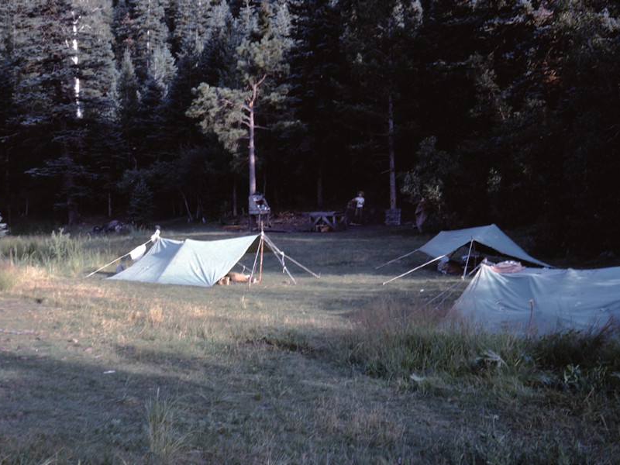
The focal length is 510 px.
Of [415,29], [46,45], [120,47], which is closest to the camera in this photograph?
[415,29]

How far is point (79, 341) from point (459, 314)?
5390 mm

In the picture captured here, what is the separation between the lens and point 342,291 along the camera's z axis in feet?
39.8

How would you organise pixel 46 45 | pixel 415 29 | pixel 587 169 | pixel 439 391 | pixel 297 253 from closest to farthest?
pixel 439 391 → pixel 587 169 → pixel 297 253 → pixel 415 29 → pixel 46 45

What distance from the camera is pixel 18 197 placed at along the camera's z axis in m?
46.4

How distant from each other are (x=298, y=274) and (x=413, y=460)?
470 inches

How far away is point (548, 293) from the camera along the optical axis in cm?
796

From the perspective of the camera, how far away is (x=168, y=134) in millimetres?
40952

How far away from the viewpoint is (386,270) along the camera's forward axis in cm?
1572

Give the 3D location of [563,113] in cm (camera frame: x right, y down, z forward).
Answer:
(834, -392, 1682)

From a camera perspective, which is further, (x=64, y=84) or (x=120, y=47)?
(x=120, y=47)

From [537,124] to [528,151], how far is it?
0.95m

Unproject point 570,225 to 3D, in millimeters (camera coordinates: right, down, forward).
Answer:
(7838, -222, 15374)

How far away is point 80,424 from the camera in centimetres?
407

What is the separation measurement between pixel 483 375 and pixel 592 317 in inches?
110

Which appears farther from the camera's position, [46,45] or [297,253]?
[46,45]

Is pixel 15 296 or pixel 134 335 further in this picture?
pixel 15 296

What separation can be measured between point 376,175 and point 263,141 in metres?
7.92

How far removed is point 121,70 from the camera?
51.7 meters

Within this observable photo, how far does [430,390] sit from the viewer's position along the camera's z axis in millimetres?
5099

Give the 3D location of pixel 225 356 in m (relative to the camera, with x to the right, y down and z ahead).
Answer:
(-1.04, 1.52, 6.28)

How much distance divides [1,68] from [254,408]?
158 ft

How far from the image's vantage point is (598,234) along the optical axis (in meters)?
14.6
